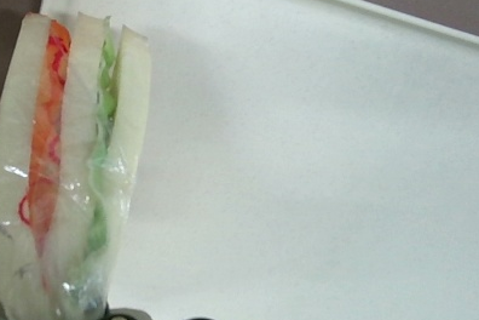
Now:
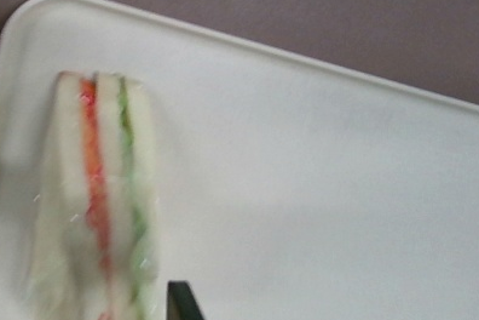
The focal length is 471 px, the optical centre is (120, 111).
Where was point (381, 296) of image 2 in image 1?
[463, 290]
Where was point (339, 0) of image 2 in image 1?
out of view
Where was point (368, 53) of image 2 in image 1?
[476, 12]
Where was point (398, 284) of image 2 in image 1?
out of view
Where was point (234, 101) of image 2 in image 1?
[312, 65]
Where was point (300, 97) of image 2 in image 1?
[390, 62]
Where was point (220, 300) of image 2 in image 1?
[281, 287]
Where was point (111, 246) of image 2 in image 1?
moved
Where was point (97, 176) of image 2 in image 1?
moved
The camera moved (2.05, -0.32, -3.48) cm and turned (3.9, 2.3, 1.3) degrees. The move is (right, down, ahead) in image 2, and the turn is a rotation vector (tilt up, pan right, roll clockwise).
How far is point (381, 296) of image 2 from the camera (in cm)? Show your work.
Match in image 1: (463, 290)
Lens distortion: small
Without the rotation = (463, 290) rotated by (-3.9, -2.3, -1.3) degrees = (448, 314)
Disparity in x = 448 − 381 = 67 px
Pixels from centre = 448 − 120 = 328 px
Depth = (focal length × move right − pixels from centre × move ahead) / disparity = (471 × 2.05 − 328 × (-3.48)) / 67 = (965.55 − (-1141.44)) / 67 = 2106.99 / 67 = 31.4 cm
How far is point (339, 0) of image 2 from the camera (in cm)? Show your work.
Match in image 1: out of view, so can't triangulate
Depth by eye ≈ 27.3 cm
